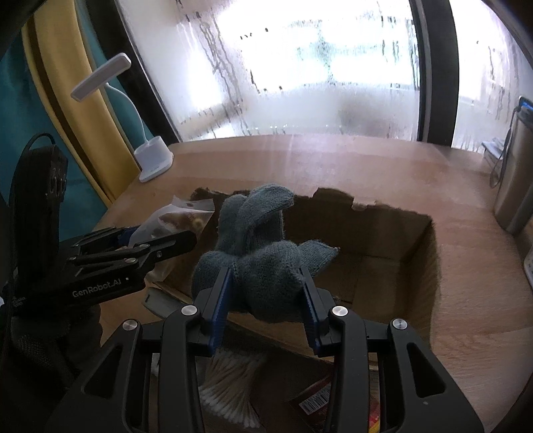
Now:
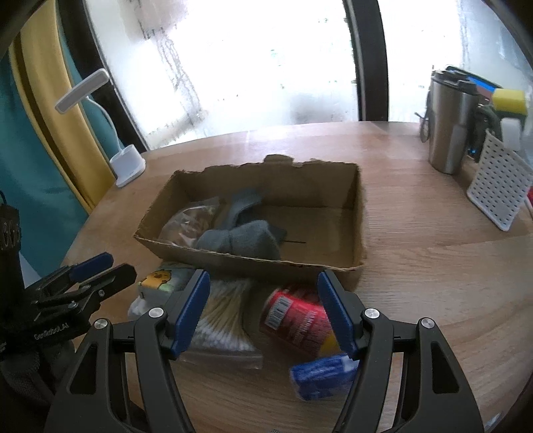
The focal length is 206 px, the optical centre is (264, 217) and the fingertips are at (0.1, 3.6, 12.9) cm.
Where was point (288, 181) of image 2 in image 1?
[342, 222]
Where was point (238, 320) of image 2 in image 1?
[246, 396]
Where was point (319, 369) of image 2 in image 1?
out of view
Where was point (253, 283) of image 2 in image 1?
[269, 359]
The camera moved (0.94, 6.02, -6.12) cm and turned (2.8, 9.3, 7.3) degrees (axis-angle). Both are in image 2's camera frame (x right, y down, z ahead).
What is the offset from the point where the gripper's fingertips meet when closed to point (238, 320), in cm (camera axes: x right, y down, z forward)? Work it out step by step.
In image 1: (246, 396)
Lens distortion: too large to triangulate
Depth ≈ 17.1 cm
Right of the camera ≈ -2.4 cm
Down from the camera ≈ 9.5 cm
From the fingertips = (right, down, depth) − fingertips = (-2.4, 9.5, 17.1) − (0.1, 3.6, 12.9) = (-2.5, 5.9, 4.2) cm
Between the fingers? no
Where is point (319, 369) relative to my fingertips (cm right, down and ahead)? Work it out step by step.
In image 1: out of view, so can't triangulate
Depth ≈ 10.4 cm
Right of the camera ≈ 3.6 cm
Down from the camera ≈ 9.9 cm
From the fingertips = (right, down, depth) − fingertips = (3.6, 9.9, 10.4) − (0.1, 3.6, 12.9) = (3.5, 6.3, -2.5) cm
Between the fingers? no
